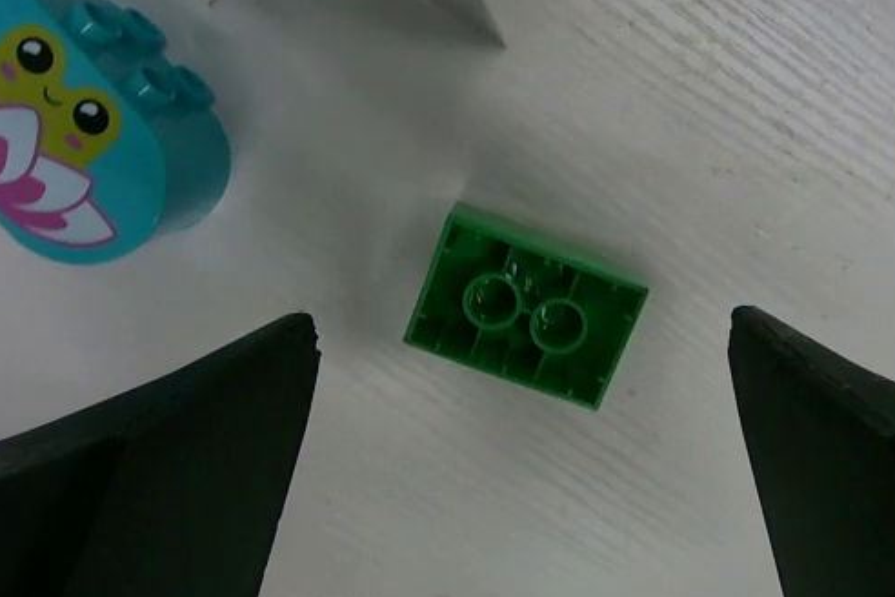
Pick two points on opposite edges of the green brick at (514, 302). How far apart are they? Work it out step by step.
Physical size: about 4.7 cm
Edge pixels: (430, 272), (624, 343)
Apparent size = sqrt((624 - 430)^2 + (343 - 272)^2) = 207 px
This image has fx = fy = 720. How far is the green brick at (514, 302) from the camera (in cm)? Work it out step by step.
Distance from the camera = focal length * physical size / apparent size = 720 * 4.7 / 207 = 16.3 cm
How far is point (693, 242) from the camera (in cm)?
18.1
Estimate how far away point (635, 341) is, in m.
0.186
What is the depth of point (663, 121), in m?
0.174
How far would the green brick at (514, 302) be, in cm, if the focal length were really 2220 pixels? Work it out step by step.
Distance from the camera = focal length * physical size / apparent size = 2220 * 4.7 / 207 = 50.4 cm
